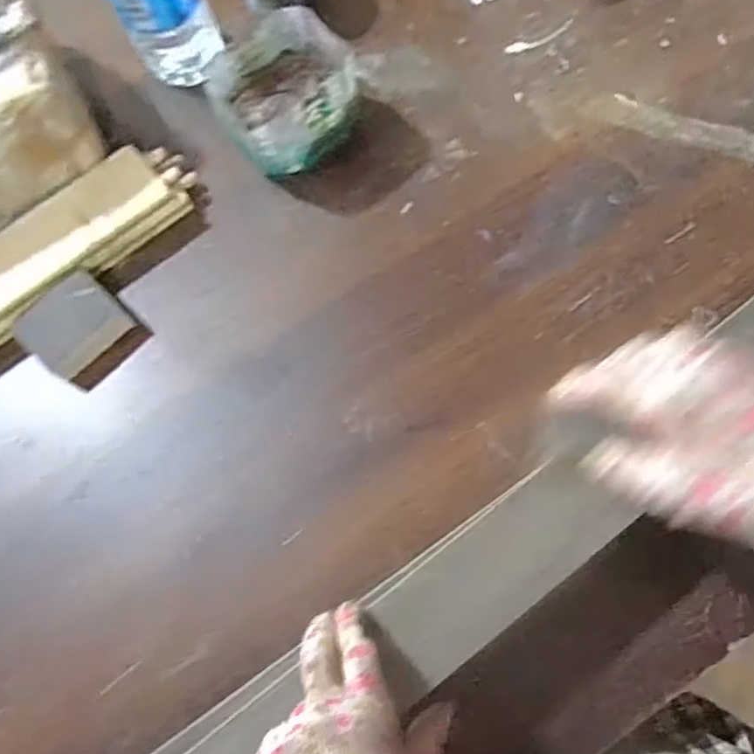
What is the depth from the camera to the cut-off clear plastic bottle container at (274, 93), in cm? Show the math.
Edges: (240, 38), (336, 150)
Actual size across the line of sight ≈ 11.6 cm
Size in pixels = √((336 − 240)² + (150 − 38)²) = 148 px
Focal length ≈ 670 px
Distance from the camera = focal length × actual size / size in pixels = 670 × 11.6 / 148 = 52.5 cm
